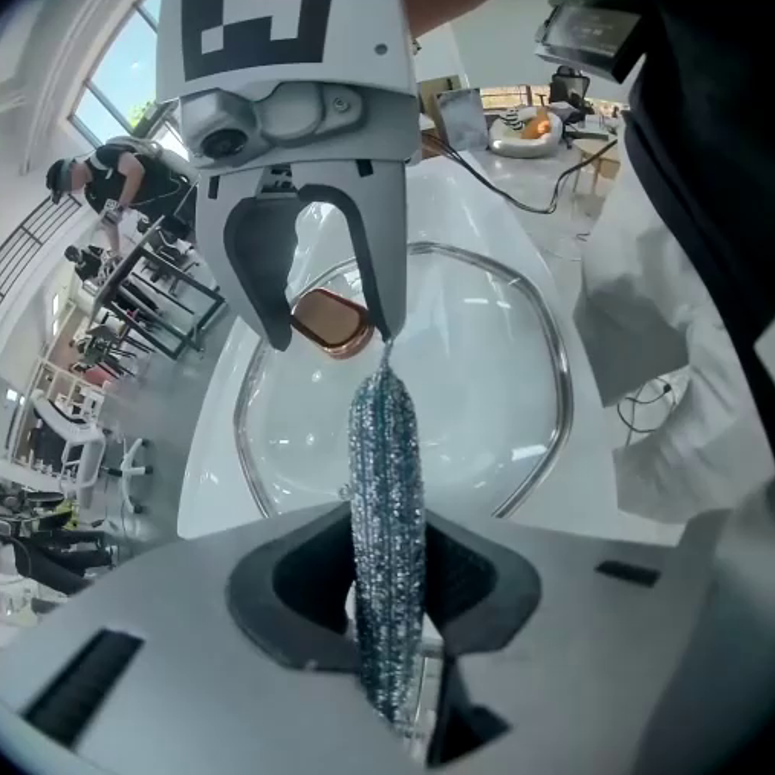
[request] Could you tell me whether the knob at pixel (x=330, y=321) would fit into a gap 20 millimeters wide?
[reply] no
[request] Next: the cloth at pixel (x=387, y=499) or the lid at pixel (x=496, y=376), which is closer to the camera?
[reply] the cloth
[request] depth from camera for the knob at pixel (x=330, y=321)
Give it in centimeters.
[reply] 13.8 centimeters
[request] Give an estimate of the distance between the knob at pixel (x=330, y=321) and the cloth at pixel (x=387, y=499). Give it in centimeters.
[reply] 10.8 centimeters
